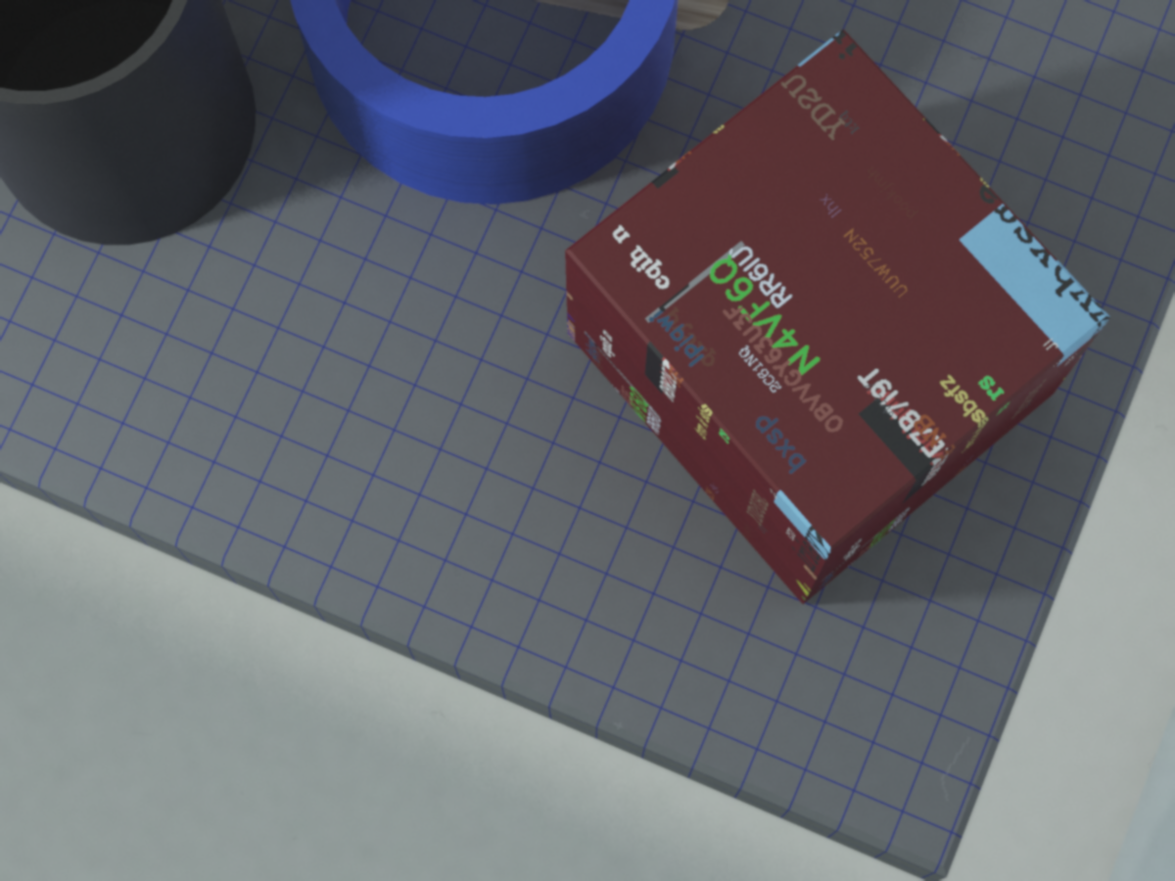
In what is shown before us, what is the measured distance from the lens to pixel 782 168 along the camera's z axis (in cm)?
54.7

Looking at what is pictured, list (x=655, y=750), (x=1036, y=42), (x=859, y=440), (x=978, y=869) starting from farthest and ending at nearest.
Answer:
(x=978, y=869) → (x=1036, y=42) → (x=655, y=750) → (x=859, y=440)

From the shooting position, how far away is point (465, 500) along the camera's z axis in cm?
60.0

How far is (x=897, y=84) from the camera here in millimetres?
626

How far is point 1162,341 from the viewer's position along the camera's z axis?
1.37 m

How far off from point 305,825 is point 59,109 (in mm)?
828

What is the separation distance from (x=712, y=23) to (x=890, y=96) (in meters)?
0.09

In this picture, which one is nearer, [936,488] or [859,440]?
[859,440]

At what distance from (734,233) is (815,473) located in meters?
0.06

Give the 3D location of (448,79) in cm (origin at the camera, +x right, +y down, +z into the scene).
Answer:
(-3.6, -9.4, 62.7)

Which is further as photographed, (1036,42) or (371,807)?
(371,807)

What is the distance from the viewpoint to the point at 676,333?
53.8cm

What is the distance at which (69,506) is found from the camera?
61.5cm

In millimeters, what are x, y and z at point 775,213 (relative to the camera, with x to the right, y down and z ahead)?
(43, -51, 545)

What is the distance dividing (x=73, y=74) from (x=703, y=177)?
0.18 metres

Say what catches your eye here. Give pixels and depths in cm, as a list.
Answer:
- box (824,313): 53.9 cm

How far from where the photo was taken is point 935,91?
2.053 feet

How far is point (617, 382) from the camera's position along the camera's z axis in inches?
23.53
